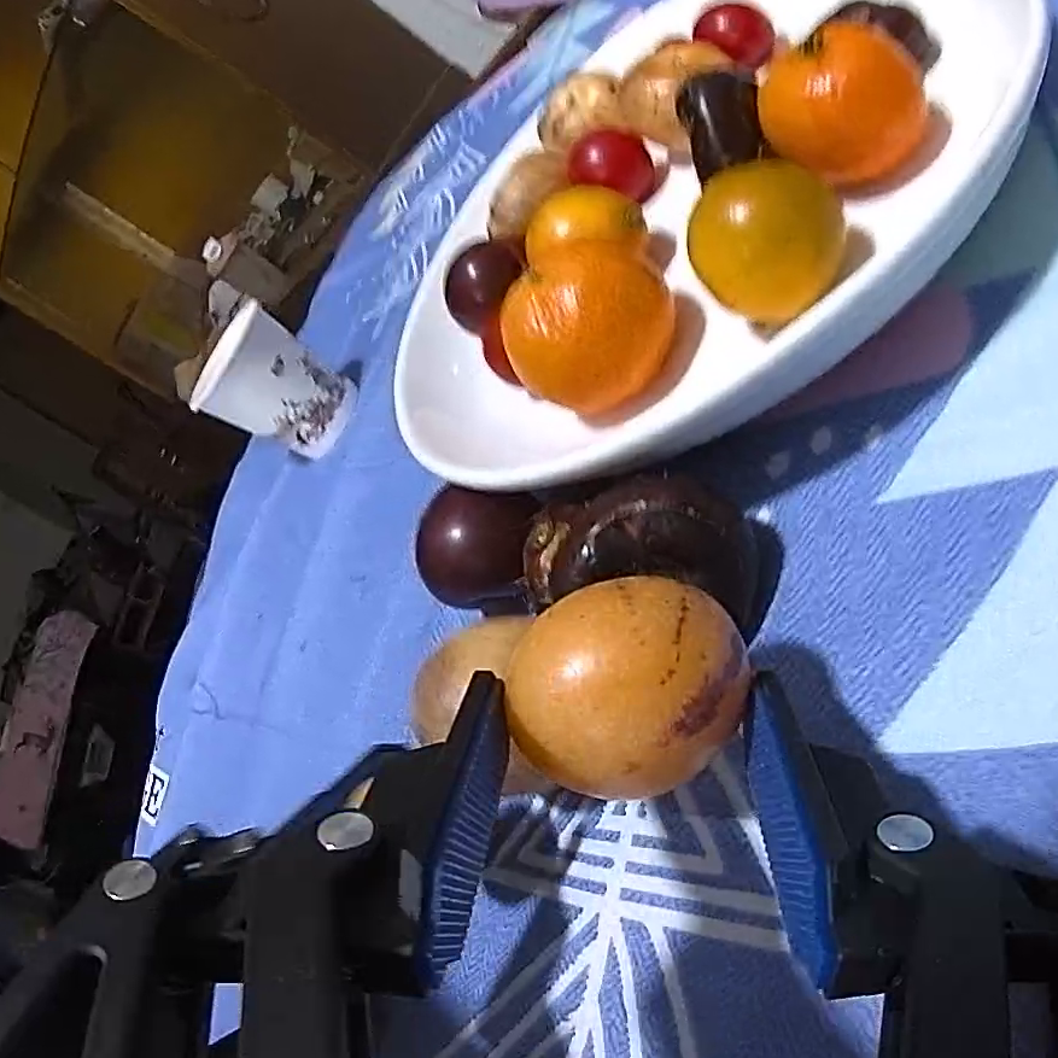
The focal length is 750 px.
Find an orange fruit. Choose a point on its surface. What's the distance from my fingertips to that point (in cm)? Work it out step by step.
Where the fingertips would meet: at (634, 709), depth ≈ 12.9 cm
Orange fruit: at (626, 682), depth ≈ 10.8 cm
Ahead = object depth − fingertip depth = 10.8 − 12.9 = -2.1 cm
Right of the fingertips ≈ -0.1 cm
Down from the fingertips ≈ -1.0 cm
Distance = √(ahead² + right² + down²) = √((-2.1)² + (-0.1)² + (-1.0)²) = 2.3 cm
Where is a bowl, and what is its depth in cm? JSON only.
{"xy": [987, 79], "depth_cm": 16.0}
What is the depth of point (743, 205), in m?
0.153
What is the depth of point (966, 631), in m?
0.123
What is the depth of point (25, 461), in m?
3.418
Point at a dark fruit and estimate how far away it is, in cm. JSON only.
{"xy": [642, 539], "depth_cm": 14.4}
